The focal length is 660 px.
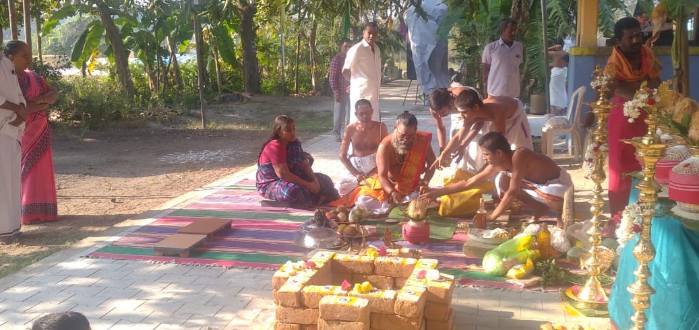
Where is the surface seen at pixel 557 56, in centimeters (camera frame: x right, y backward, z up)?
(375, -1205, 195)

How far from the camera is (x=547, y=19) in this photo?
40.9 feet

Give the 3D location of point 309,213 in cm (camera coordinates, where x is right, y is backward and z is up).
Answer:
(-38, -638, -46)

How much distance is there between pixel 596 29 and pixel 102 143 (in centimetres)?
805

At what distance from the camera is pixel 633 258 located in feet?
10.6

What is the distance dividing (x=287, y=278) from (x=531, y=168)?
2.95 metres

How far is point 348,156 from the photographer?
7.13m

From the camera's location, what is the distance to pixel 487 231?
5137mm

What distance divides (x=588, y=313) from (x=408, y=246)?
1705 millimetres

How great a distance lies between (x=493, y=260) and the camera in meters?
4.61

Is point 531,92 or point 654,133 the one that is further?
point 531,92

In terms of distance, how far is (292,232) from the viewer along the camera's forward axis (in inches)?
226

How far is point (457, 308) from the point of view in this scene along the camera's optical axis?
13.2ft

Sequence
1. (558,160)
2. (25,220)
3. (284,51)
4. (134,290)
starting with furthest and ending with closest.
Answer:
1. (284,51)
2. (558,160)
3. (25,220)
4. (134,290)

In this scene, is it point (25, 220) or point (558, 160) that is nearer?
point (25, 220)

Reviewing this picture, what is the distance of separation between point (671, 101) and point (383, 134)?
4005mm

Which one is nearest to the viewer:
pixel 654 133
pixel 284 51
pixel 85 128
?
pixel 654 133

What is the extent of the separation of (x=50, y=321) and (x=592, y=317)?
2.91 m

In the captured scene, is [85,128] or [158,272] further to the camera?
[85,128]

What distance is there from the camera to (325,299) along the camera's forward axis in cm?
319

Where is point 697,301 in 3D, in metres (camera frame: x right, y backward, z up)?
(1.45, -2.79, -0.57)

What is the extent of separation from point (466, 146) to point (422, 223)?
6.34 feet

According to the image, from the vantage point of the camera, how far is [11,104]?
5.54m
